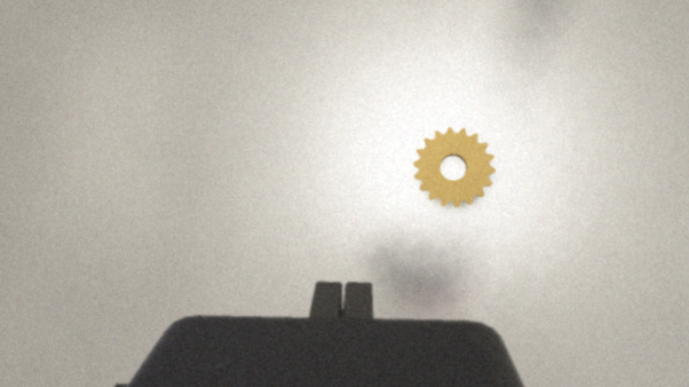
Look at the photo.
- Quick one: lateral offset from the jaws to the gear at (462, 150), in cm?
- right: 5.8 cm
- Up or down in my own frame, to aim at the gear at (462, 150)?
- up
- How far do I shift left or right to line up with the surface at (536, 352), in cm?
- right: 9.5 cm
- What is the depth gap between the gripper fingertips and the gear at (462, 150), along the approach direction only, in cm?
- 9.2 cm
- What's the sideways correction so the jaws line up with the surface at (331, 137), in cm?
- left: 1.3 cm
- how far is the surface at (331, 137) off the gripper line vertically in the hand cam
In cm, please.
- up: 2.7 cm
